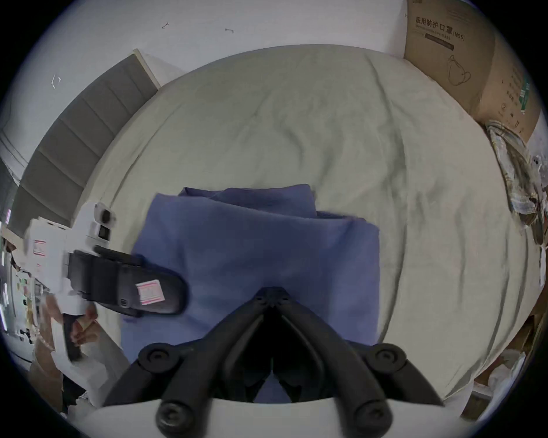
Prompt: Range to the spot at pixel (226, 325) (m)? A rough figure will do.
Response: About 0.06 m

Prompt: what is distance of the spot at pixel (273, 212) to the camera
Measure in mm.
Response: About 150 mm

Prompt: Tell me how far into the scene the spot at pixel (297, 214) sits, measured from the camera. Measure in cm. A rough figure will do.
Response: About 15 cm

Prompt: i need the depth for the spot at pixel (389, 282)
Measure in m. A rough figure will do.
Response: About 0.11 m

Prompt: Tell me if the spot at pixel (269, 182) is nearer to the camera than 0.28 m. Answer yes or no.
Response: Yes

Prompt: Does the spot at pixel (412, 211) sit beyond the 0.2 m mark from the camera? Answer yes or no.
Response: No

